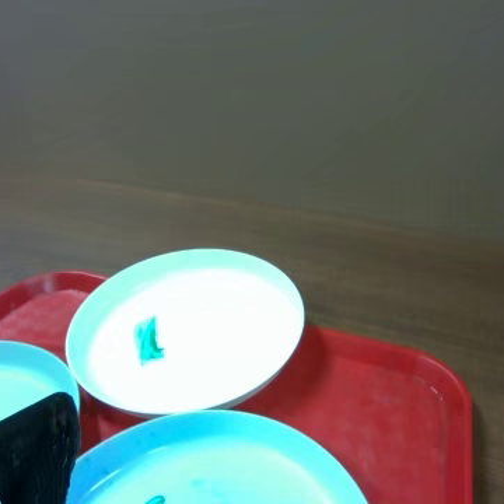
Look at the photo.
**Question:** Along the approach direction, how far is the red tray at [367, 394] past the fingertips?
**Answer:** approximately 19.3cm

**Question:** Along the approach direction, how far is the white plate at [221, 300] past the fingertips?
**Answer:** approximately 29.1cm

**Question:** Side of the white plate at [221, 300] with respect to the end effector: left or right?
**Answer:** left

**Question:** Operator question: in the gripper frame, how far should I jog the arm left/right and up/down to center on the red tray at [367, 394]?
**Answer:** right: 5.2cm / down: 16.8cm

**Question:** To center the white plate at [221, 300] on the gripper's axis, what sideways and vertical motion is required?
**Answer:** left: 7.1cm / down: 14.5cm

